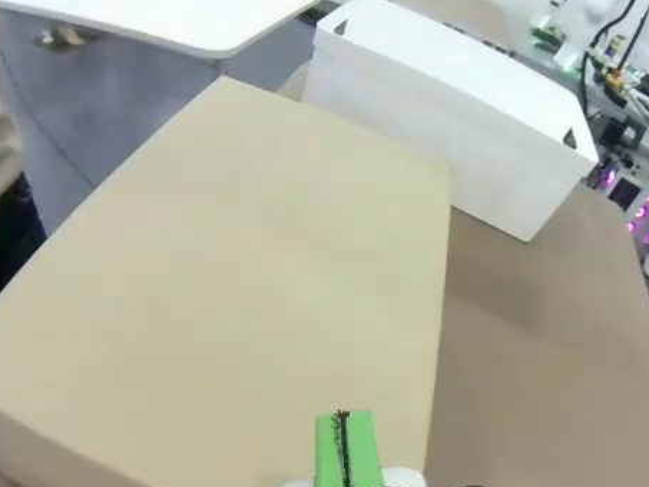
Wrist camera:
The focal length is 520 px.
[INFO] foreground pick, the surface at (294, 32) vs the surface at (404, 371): The surface at (404, 371)
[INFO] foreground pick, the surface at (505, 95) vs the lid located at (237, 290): The lid located at (237, 290)
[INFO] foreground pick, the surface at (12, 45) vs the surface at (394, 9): The surface at (394, 9)
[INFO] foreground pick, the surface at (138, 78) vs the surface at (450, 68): The surface at (450, 68)
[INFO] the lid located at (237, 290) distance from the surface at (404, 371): 9.4 centimetres
